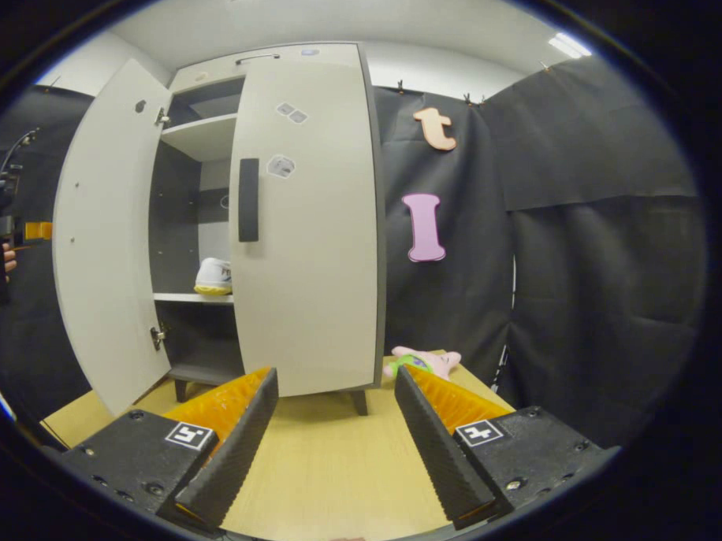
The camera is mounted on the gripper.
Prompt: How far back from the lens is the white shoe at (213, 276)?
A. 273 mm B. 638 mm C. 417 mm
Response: C

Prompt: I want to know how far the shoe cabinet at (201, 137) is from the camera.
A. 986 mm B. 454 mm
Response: B

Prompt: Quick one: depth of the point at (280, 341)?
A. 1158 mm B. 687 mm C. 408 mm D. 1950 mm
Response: C

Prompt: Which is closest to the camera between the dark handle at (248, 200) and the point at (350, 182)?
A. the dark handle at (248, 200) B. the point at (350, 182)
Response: A

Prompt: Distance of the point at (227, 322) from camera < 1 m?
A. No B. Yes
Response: B

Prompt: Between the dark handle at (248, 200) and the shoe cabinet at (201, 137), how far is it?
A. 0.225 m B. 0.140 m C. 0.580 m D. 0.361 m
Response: D

